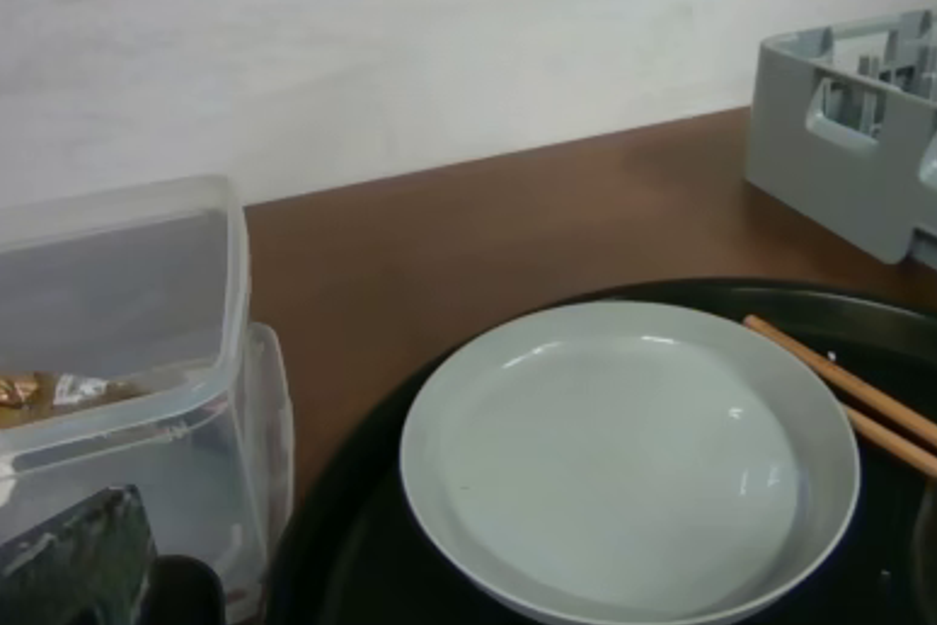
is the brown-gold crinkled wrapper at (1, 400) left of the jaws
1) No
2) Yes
2) Yes

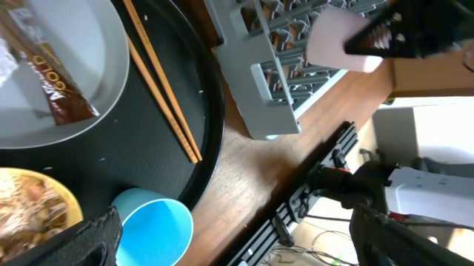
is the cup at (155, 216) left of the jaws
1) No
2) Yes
2) Yes

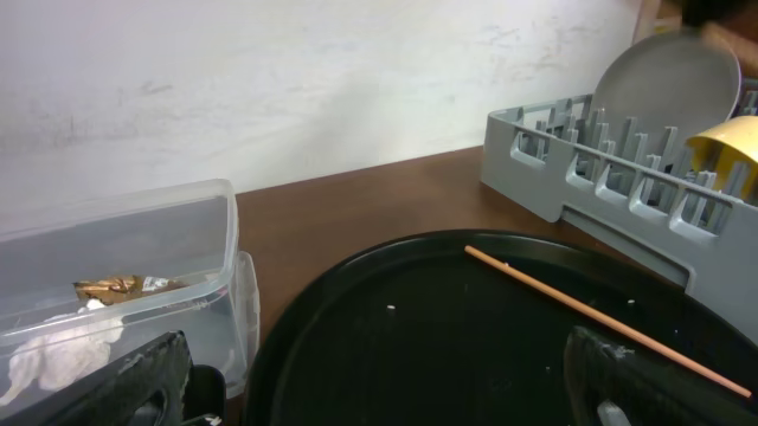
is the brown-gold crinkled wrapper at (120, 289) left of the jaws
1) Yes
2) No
1) Yes

